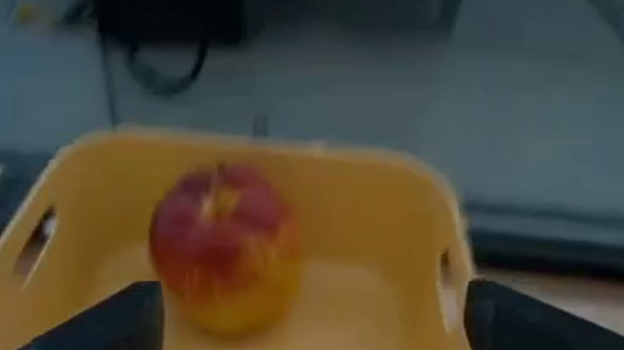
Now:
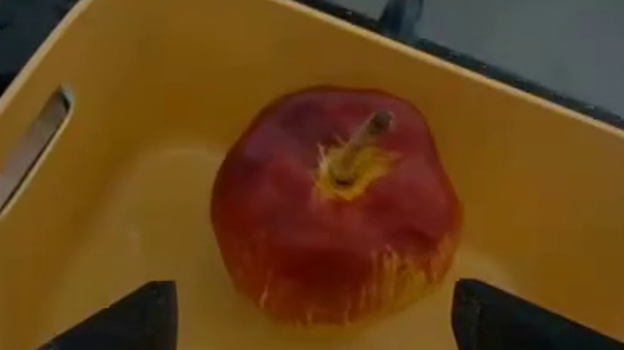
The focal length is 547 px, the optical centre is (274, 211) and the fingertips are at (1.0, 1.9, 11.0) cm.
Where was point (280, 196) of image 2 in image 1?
[184, 224]
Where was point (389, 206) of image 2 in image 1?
[244, 213]
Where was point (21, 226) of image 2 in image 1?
[37, 291]
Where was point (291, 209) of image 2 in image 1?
[191, 229]
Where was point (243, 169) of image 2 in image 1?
[161, 217]
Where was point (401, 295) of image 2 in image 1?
[267, 267]
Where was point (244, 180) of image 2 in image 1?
[163, 223]
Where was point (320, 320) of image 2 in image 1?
[224, 293]
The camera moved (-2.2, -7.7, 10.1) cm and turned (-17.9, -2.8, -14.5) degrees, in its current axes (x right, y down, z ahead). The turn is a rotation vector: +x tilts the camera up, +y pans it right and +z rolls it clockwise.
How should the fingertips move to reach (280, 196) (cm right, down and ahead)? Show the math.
Same point in image 1: (184, 224)
Lens distortion: small
With the camera's turn undone = (184, 224) rotated by (17.9, 2.8, 14.5) degrees = (229, 30)
Shift in y = 30 − 196 = -166 px
Pixels from centre = 30 − 211 = -181 px
Depth = (focal length × move down − pixels from centre × move ahead) ÷ shift = (547 × (-7.7) − (-181) × 10.1) ÷ (-166) = (-4211.9 − (-1828.1)) ÷ (-166) = -2383.8 ÷ (-166) = 14.4 cm
Right of the camera = (x − centre x) × depth ÷ focal length = (280 − 274) × 14.4 ÷ 547 = 0.2 cm
Down from the camera = (y − centre y) × depth ÷ focal length = (196 − 211) × 14.4 ÷ 547 = -0.4 cm
From the fingertips = (right, down, depth) − fingertips = (0.2, -0.4, 14.4) − (1.0, 1.9, 11.0) = (-0.8, -2.3, 3.4) cm
Between the fingers? no
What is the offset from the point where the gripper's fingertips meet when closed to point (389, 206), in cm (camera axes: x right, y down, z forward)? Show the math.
Same point in image 1: (244, 213)
Lens distortion: small
With the camera's turn undone = (244, 213) rotated by (17.9, 2.8, 14.5) degrees = (293, 34)
Shift in y = 34 − 206 = -172 px
Pixels from centre = 34 − 211 = -177 px
Depth = (focal length × move down − pixels from centre × move ahead) ÷ shift = (547 × (-7.7) − (-177) × 10.1) ÷ (-172) = (-4211.9 − (-1787.7)) ÷ (-172) = -2424.2 ÷ (-172) = 14.1 cm
Right of the camera = (x − centre x) × depth ÷ focal length = (389 − 274) × 14.1 ÷ 547 = 3.0 cm
Down from the camera = (y − centre y) × depth ÷ focal length = (206 − 211) × 14.1 ÷ 547 = -0.1 cm
From the fingertips = (right, down, depth) − fingertips = (3.0, -0.1, 14.1) − (1.0, 1.9, 11.0) = (2.0, -2.0, 3.1) cm
Between the fingers? no
